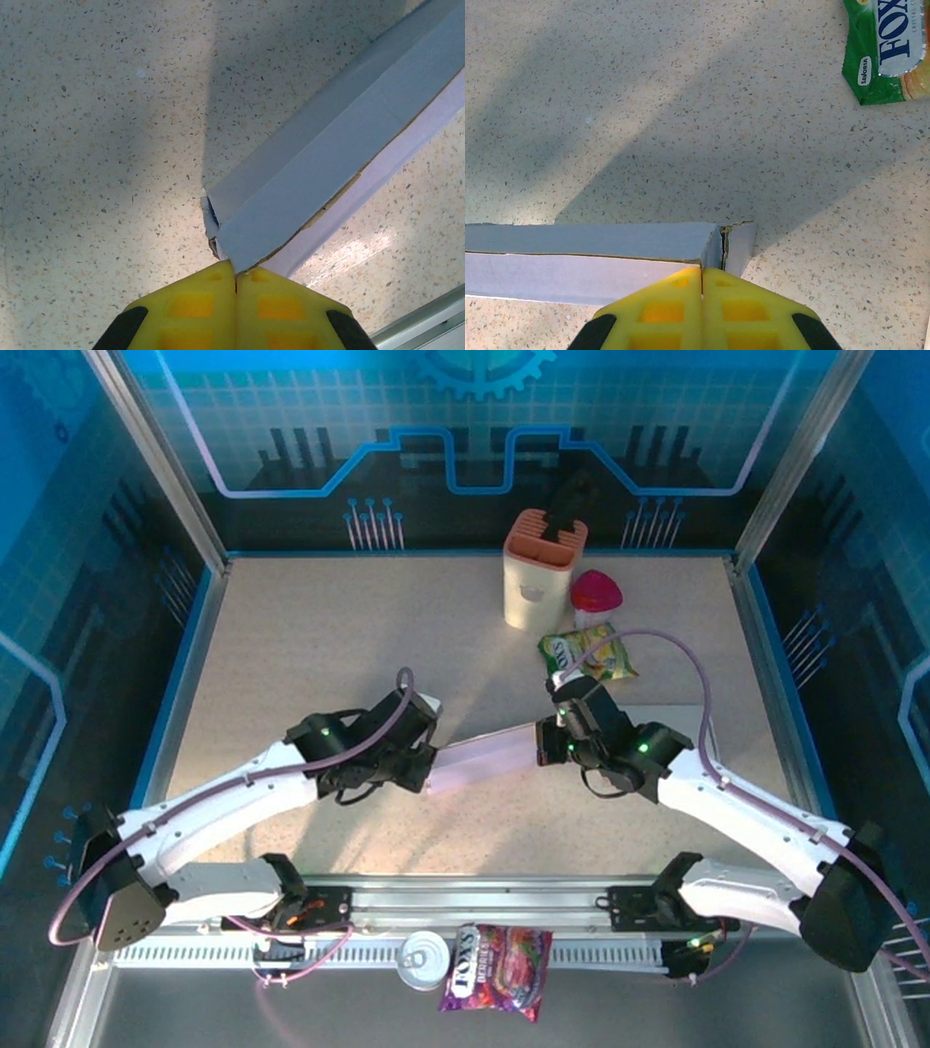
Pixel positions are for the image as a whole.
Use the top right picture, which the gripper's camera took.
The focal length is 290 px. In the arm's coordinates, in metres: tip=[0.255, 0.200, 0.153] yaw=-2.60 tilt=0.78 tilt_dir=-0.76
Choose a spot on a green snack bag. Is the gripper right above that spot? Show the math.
Green snack bag: pixel (891, 44)
Where the gripper would land: (747, 270)
Gap right in the picture ≈ 0.122 m
Gap up in the picture ≈ 0.168 m
Picture right, in the arm's axes = (cos(yaw), sin(yaw)) = (cos(-2.60), sin(-2.60)) = (-0.857, -0.516)
Picture up, in the arm's axes = (-sin(yaw), cos(yaw)) = (0.516, -0.857)
Move = gap right × picture right + gap up × picture up = 0.122 × (-0.857, -0.516) + 0.168 × (0.516, -0.857) = (-0.018, -0.207) m
New position = tip + move = (0.255, 0.200) + (-0.018, -0.207) = (0.237, -0.007) m
Length of the move = √((-0.018)² + (-0.207)²) = 0.208 m
Lined up (within 0.02 m)? 0.208 ≥ 0.02, so no
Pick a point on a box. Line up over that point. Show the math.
Box: pixel (587, 251)
Where the gripper would land: (747, 270)
Gap right in the picture ≈ -0.044 m
Gap up in the picture ≈ 0.011 m
Picture right, in the arm's axes = (cos(yaw), sin(yaw)) = (cos(-2.60), sin(-2.60)) = (-0.857, -0.516)
Picture up, in the arm's axes = (-sin(yaw), cos(yaw)) = (0.516, -0.857)
Move = gap right × picture right + gap up × picture up = -0.044 × (-0.857, -0.516) + 0.011 × (0.516, -0.857) = (0.043, 0.013) m
New position = tip + move = (0.255, 0.200) + (0.043, 0.013) = (0.298, 0.213) m
Length of the move = √(0.043² + 0.013²) = 0.045 m
Lined up to begin with (within 0.02 m)? 0.045 ≥ 0.02, so no
